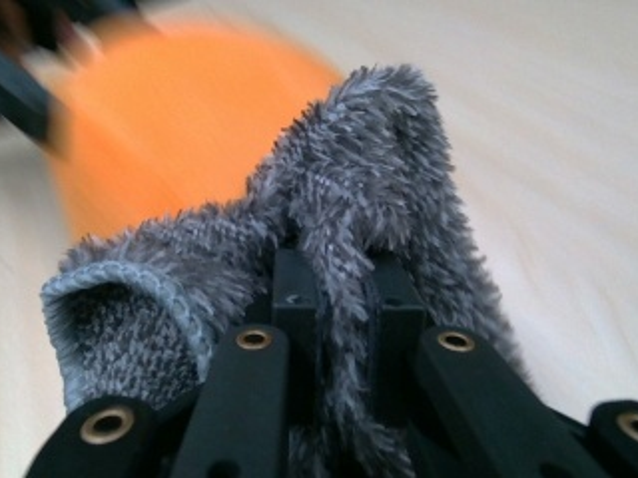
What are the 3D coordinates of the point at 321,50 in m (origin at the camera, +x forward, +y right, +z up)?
(0.342, 0.002, 0.149)

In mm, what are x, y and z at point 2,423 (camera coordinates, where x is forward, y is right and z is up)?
(165, -128, -75)

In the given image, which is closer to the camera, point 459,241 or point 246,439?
point 246,439

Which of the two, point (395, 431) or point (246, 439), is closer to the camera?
point (246, 439)

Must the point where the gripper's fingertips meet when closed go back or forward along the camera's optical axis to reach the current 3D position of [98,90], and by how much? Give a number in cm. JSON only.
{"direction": "forward", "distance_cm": 3.1}

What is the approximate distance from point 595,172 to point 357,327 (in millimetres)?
199

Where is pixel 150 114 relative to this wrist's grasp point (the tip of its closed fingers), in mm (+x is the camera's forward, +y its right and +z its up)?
(26, -56, 48)

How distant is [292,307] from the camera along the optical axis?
0.074 metres

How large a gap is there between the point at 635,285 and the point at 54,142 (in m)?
0.226

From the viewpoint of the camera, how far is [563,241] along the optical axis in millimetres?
198

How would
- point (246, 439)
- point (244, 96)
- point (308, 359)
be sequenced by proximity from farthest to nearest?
1. point (244, 96)
2. point (308, 359)
3. point (246, 439)

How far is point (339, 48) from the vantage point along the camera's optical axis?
0.340 meters

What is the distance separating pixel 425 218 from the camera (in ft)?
0.323

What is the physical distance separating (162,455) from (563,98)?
28.9cm

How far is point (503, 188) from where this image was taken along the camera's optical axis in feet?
0.732

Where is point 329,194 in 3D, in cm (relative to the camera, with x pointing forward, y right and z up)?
(9.0, 0.2, 0.9)

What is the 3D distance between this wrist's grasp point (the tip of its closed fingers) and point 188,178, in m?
0.046

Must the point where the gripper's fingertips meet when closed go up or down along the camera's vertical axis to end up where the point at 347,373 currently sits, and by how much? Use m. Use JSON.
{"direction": "down", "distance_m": 0.018}

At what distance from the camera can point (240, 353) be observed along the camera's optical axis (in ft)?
0.215

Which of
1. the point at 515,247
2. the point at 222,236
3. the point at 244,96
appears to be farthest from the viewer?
the point at 515,247

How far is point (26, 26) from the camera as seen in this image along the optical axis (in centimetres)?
18.7

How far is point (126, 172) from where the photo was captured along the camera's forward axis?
129 millimetres

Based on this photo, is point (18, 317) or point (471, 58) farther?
point (471, 58)

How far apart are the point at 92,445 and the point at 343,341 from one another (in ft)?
0.144

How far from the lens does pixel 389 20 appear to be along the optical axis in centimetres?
36.2

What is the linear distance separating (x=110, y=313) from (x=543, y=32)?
13.64 inches

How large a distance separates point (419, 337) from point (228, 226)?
49 millimetres
